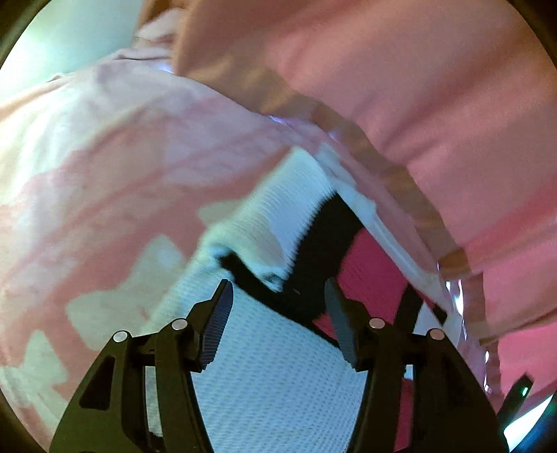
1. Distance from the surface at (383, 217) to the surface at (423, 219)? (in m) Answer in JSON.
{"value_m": 0.093}
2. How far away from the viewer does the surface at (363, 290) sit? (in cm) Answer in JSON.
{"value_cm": 22.6}
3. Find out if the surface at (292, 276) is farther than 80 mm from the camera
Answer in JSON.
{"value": true}
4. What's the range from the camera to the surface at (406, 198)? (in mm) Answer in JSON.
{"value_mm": 339}
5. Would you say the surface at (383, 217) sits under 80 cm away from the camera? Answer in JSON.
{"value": true}
